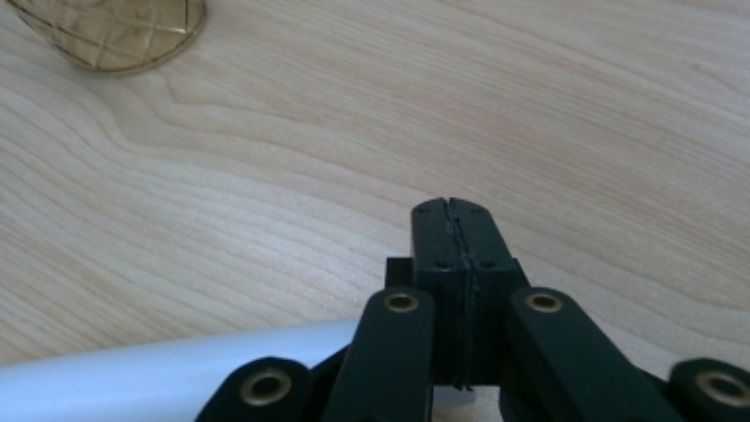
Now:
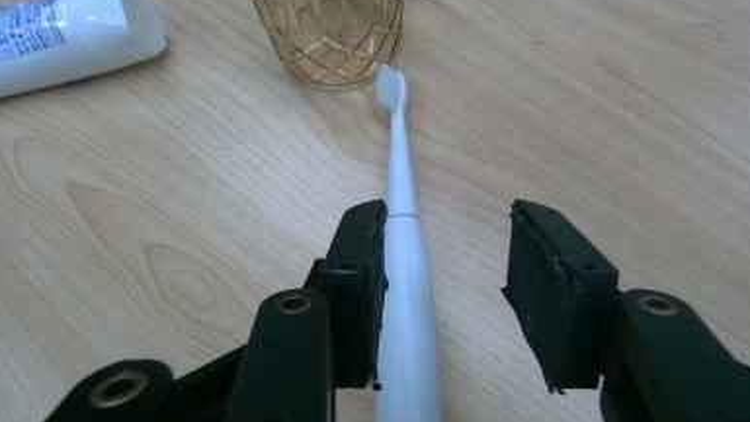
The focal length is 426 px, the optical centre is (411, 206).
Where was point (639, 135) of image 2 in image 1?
[485, 61]
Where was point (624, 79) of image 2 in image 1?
[463, 8]
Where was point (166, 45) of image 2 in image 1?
out of view
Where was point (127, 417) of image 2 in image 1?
on the gripper
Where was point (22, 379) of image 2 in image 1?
out of view
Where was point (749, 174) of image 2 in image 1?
[620, 79]
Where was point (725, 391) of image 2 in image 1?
on the gripper
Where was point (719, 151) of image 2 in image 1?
[582, 61]
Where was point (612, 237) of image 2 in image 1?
[457, 177]
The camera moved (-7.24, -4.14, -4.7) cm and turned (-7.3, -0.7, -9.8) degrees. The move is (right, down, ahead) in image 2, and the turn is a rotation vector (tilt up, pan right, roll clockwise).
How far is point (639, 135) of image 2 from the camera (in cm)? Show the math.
In image 1: (485, 61)
Lens distortion: small
Corrected for the turn = (485, 61) rotated by (7.3, 0.7, 9.8) degrees = (524, 14)
Parallax in y = 14 - 135 = -121 px
Pixels from centre = 14 - 206 = -192 px
Depth = (focal length * move down - pixels from centre * move ahead) / parallax = (426 * (-4.14) - (-192) * (-4.7)) / (-121) = (-1763.64 - 902.4) / (-121) = -2666.04 / (-121) = 22.0 cm
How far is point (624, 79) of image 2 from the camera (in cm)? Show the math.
In image 1: (463, 8)
Lens distortion: small
Corrected for the turn = (463, 8) rotated by (7.3, 0.7, 9.8) degrees = (512, -49)
Parallax in y = -49 - 79 = -128 px
Pixels from centre = -49 - 206 = -255 px
Depth = (focal length * move down - pixels from centre * move ahead) / parallax = (426 * (-4.14) - (-255) * (-4.7)) / (-128) = (-1763.64 - 1198.5) / (-128) = -2962.14 / (-128) = 23.1 cm
